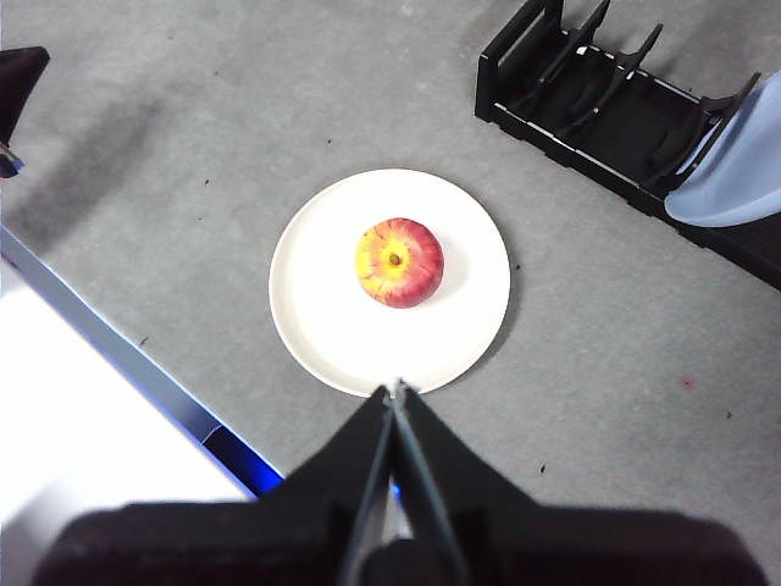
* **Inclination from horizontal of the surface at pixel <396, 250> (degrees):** 13
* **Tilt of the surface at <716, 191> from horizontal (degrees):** 69
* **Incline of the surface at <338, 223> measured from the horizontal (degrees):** 18
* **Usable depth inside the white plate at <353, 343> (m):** 0.014
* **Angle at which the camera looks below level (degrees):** 71
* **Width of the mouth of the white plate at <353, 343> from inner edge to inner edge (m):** 0.184
